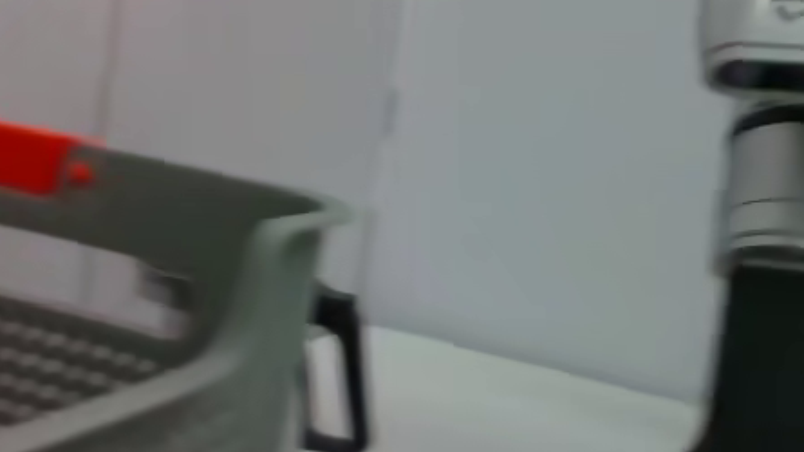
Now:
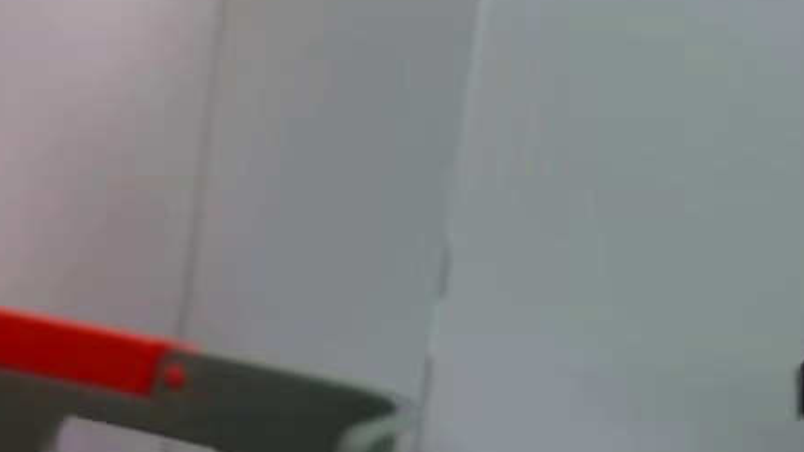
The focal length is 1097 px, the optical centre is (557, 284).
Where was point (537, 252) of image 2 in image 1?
[488, 92]
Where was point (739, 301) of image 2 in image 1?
[697, 148]
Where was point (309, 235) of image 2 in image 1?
[242, 56]
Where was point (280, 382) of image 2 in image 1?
[197, 183]
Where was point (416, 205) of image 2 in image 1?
[360, 34]
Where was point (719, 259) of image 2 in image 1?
[679, 104]
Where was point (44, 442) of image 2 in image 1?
out of view
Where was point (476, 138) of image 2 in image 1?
out of view
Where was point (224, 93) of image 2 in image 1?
out of view
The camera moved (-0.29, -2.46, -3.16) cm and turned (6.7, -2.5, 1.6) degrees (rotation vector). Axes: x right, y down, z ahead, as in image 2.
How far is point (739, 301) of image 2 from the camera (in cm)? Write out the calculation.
Match in image 1: (697, 148)
Lens distortion: small
Without the rotation = (697, 148) rotated by (-6.7, 2.5, -1.6) degrees = (743, 272)
Disparity in y = 272 - 301 = -29 px
Pixels from centre = 272 - 284 = -12 px
Depth = (focal length * move down - pixels from centre * move ahead) / disparity = (1097 * (-2.46) - (-12) * (-3.16)) / (-29) = (-2698.62 - 37.92) / (-29) = -2736.54 / (-29) = 94.4 cm
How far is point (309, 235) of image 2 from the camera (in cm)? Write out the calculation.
Match in image 1: (242, 56)
Lens distortion: small
Without the rotation = (242, 56) rotated by (-6.7, 2.5, -1.6) degrees = (294, 197)
Disparity in y = 197 - 235 = -38 px
Pixels from centre = 197 - 284 = -87 px
Depth = (focal length * move down - pixels from centre * move ahead) / disparity = (1097 * (-2.46) - (-87) * (-3.16)) / (-38) = (-2698.62 - 274.92) / (-38) = -2973.54 / (-38) = 78.3 cm
